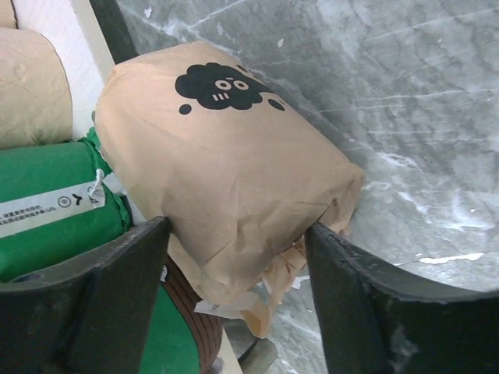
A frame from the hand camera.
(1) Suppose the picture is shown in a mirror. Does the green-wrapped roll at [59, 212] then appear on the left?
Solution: no
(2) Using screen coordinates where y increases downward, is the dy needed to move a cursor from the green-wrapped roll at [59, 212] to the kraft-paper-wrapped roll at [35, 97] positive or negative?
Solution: negative
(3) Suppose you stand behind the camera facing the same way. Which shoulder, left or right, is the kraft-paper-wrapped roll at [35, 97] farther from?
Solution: right
